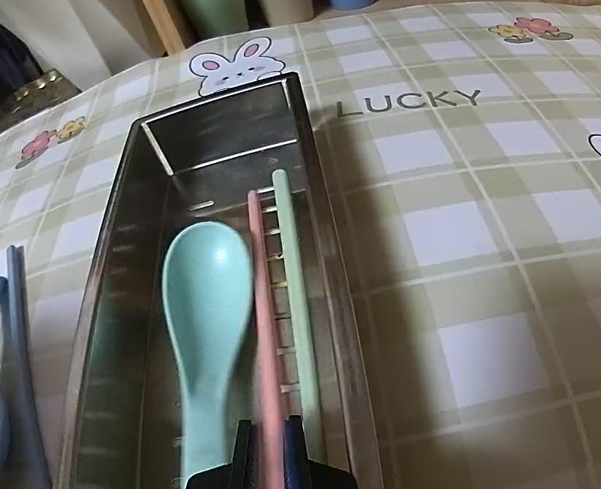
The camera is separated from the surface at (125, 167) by 21 cm.
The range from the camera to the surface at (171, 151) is 26 cm.
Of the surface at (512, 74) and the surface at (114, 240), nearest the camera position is the surface at (114, 240).
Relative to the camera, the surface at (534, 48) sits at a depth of 30 cm.
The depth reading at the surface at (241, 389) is 16 cm.
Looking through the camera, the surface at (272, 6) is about 44 cm away.
